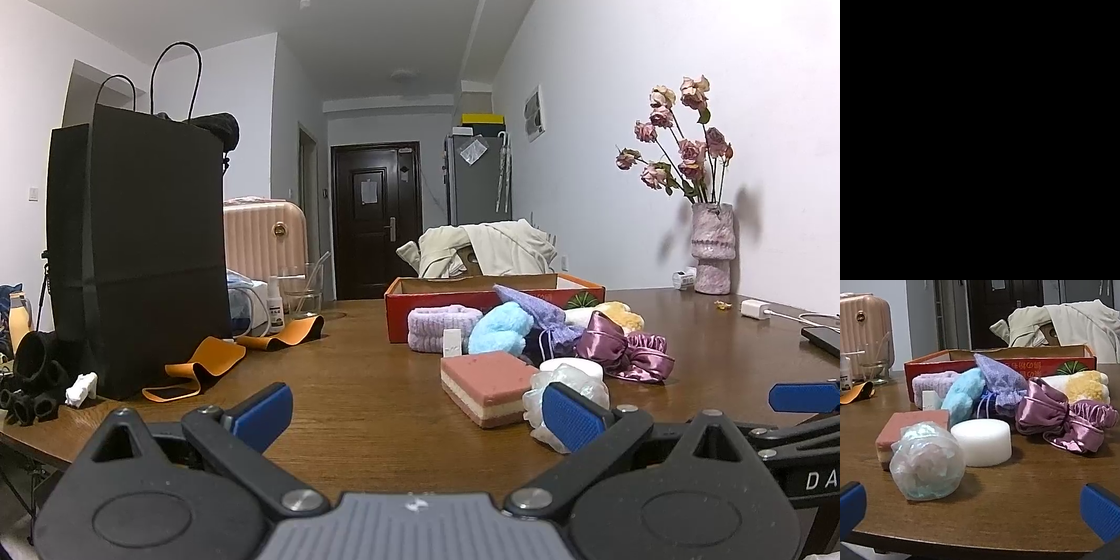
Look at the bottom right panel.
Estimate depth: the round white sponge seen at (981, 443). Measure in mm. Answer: 311
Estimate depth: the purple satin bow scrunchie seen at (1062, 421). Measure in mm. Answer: 364
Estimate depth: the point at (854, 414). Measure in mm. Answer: 537
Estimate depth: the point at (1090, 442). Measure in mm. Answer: 314
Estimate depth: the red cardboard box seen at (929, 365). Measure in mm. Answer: 558
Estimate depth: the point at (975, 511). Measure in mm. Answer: 244
